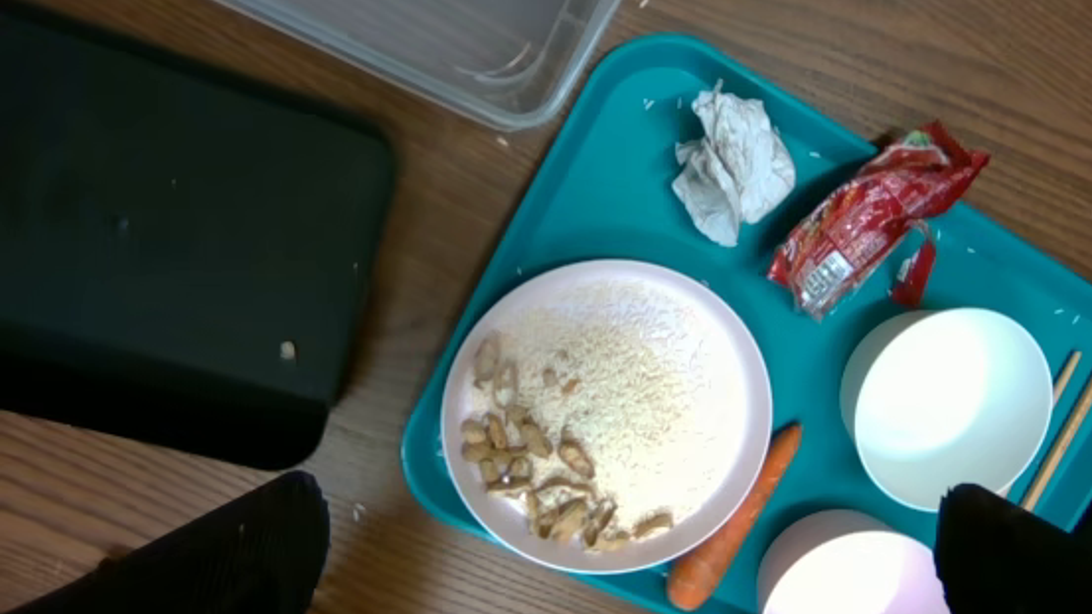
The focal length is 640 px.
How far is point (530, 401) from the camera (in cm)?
36.3
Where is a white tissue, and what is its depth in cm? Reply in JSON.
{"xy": [735, 182], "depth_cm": 32.8}
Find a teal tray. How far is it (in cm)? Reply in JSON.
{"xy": [599, 212], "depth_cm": 35.8}
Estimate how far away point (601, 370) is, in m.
0.365
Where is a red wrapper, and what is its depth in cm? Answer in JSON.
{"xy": [911, 182], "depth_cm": 35.2}
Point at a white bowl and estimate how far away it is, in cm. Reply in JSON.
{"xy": [717, 328], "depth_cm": 36.6}
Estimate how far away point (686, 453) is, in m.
0.381
